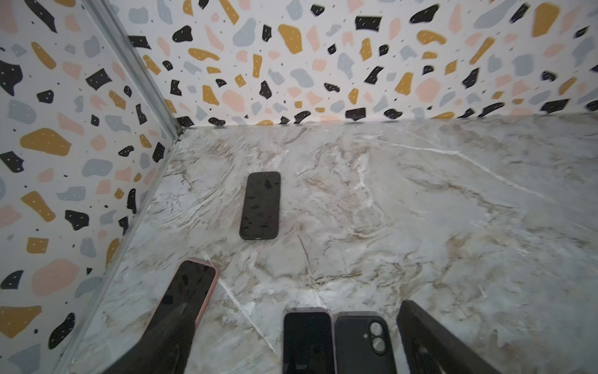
Query: Looking at the image, how far left or right of the fingertips is the black-cased phone seen at column 260, row 206? Answer in a sentence.
Result: The off-center distance of the black-cased phone seen at column 260, row 206 from the gripper centerline is 6.5 cm left.
Query: Going 21 cm along the direction the fingers point: short of the black-cased phone seen at column 260, row 206 still?
Result: yes
